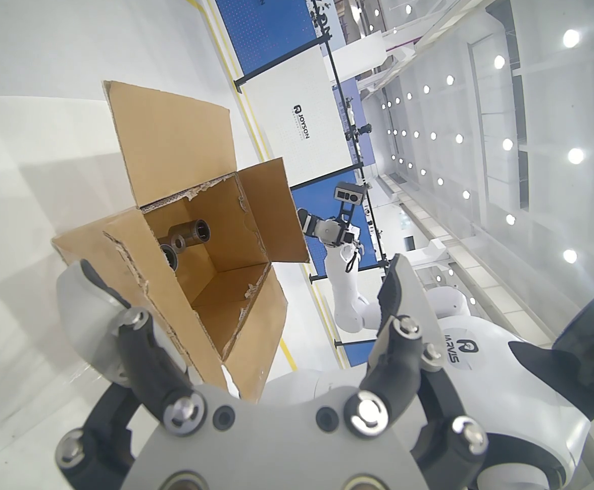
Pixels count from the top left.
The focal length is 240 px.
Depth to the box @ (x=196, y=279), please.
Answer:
Approximately 53.3 cm
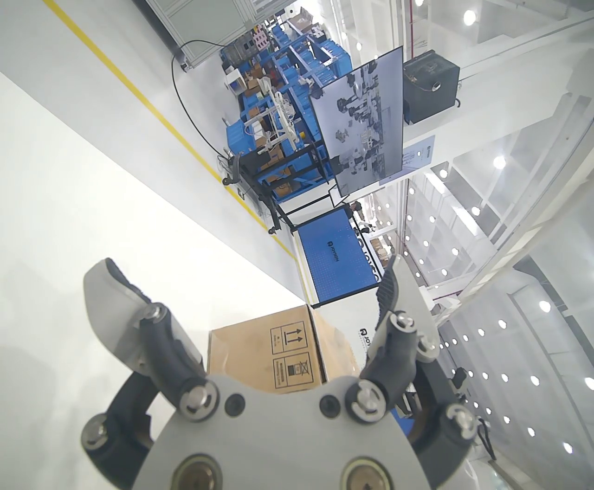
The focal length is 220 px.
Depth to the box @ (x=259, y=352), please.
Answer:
Approximately 27.6 cm
